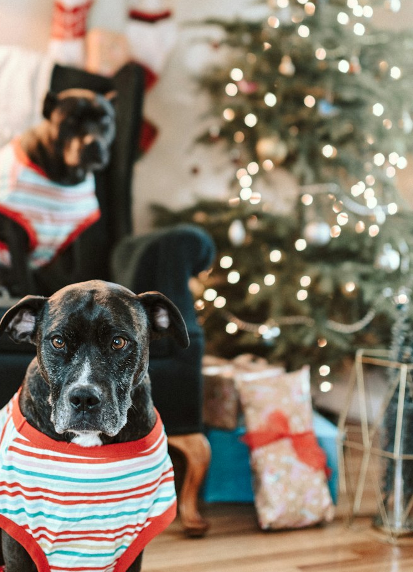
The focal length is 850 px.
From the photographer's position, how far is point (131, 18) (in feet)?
11.7

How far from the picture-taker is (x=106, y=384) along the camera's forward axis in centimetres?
139

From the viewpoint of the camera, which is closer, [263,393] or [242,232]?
[263,393]

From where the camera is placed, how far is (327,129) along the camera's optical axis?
3226mm

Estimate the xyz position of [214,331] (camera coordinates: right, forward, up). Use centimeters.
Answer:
(3, 340, -18)

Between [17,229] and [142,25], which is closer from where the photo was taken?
[17,229]

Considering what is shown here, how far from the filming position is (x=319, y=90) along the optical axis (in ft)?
10.5

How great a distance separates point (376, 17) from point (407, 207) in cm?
113

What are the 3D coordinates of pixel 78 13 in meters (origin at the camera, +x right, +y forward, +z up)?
(-0.52, 3.38, 1.11)

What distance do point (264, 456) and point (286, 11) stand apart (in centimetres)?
217

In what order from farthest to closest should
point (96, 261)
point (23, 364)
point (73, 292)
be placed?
point (96, 261) → point (23, 364) → point (73, 292)

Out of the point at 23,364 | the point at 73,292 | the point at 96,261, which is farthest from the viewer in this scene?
the point at 96,261

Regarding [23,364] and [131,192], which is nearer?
[23,364]

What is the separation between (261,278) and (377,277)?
1.42 ft

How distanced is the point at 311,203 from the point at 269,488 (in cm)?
127

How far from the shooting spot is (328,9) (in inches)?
127

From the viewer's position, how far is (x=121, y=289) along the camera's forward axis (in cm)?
149

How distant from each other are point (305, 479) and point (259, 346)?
0.99m

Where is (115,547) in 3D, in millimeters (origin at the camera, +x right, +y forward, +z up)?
(-155, 1469, -447)

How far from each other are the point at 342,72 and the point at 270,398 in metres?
1.38

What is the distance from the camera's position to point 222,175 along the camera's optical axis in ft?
12.9

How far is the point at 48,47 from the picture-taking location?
3.46m

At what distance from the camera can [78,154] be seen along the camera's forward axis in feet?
8.12
